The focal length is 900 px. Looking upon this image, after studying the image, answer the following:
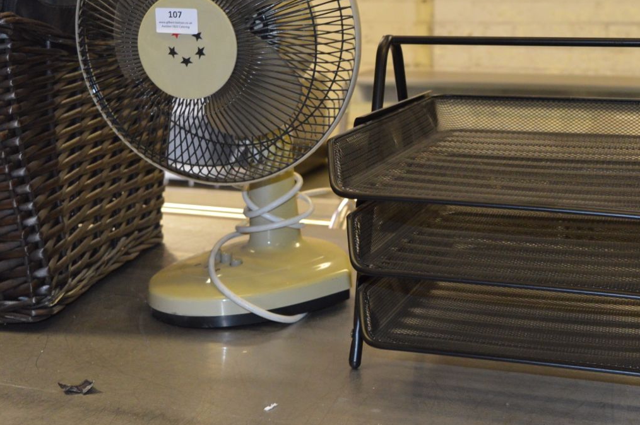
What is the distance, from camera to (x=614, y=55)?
128 inches

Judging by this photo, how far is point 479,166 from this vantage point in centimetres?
81

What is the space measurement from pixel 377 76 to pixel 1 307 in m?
0.42

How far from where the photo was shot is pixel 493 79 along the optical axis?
2.80 metres

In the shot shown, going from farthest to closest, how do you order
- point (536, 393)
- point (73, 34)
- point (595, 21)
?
point (595, 21), point (73, 34), point (536, 393)

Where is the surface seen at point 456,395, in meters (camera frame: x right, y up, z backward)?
(0.11, -0.14, -0.72)

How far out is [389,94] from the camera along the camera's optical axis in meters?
2.33

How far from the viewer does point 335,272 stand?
916mm

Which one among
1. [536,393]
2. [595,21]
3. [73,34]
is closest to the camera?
[536,393]

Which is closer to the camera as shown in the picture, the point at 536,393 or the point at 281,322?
the point at 536,393

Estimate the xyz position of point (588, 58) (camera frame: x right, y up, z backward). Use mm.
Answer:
(992, 570, -3281)

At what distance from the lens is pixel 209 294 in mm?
871

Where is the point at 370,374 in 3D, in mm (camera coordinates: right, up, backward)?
(42, -135, -768)

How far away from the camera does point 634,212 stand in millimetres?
600

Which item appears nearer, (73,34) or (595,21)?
(73,34)

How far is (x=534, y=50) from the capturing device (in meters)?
3.34

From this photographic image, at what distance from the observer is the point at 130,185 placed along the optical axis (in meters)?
1.06

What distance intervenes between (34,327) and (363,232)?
1.21 feet

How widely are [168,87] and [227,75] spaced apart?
0.06m

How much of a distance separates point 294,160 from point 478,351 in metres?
0.25

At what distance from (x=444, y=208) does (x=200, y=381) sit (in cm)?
28

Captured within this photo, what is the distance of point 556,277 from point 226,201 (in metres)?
0.79

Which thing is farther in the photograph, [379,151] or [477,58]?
[477,58]
